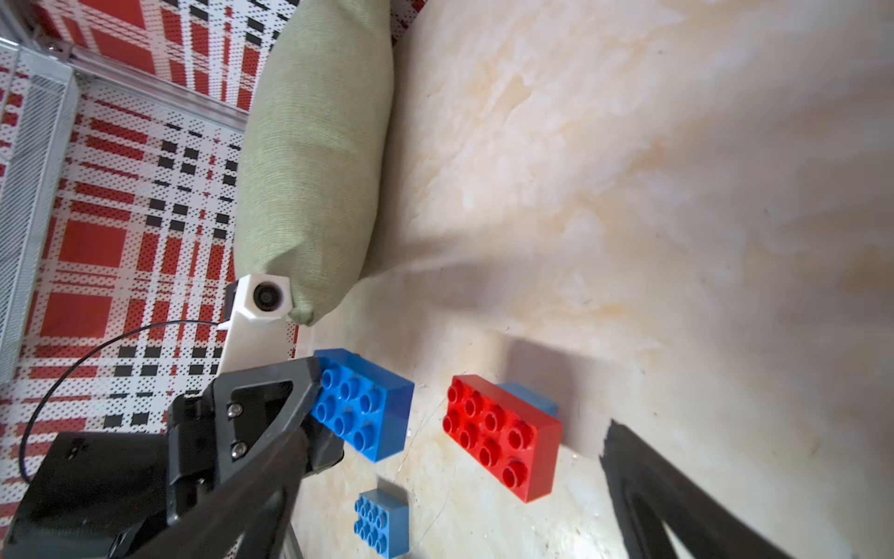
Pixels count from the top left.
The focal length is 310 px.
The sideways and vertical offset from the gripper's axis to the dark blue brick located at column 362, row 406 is 4 cm to the left and 3 cm down.
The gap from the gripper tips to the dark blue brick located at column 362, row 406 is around 6 cm.
